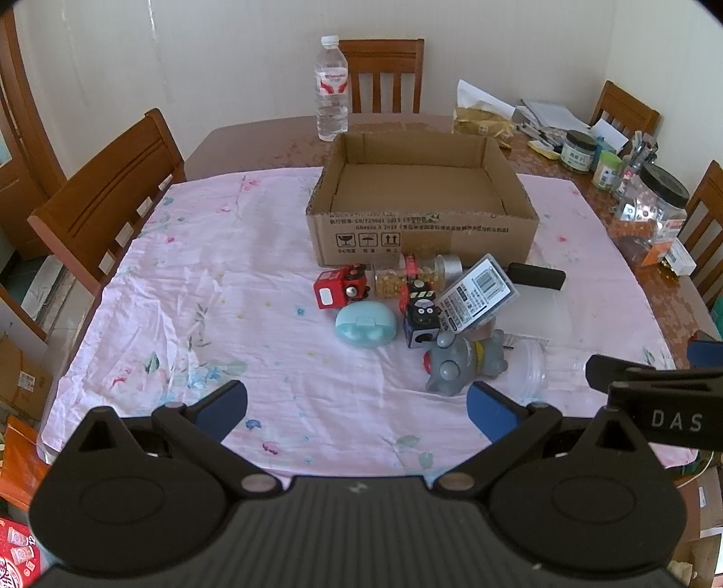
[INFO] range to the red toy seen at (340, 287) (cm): 32.3
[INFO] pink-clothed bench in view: Yes.
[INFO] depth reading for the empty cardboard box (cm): 34.9
